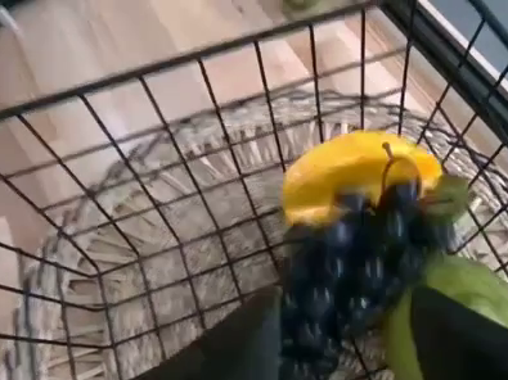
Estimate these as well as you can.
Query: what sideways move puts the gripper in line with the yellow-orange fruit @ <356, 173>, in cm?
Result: 1.4 right
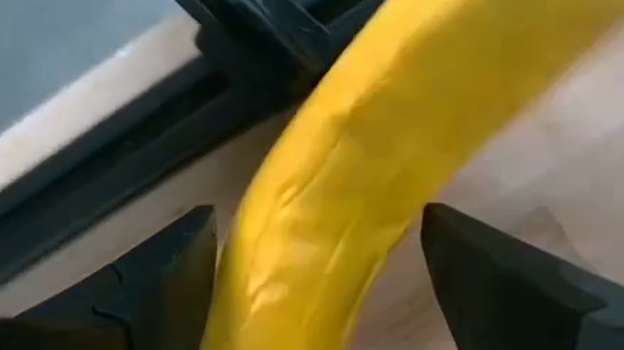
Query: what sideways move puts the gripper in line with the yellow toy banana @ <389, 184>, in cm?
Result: 1.2 right
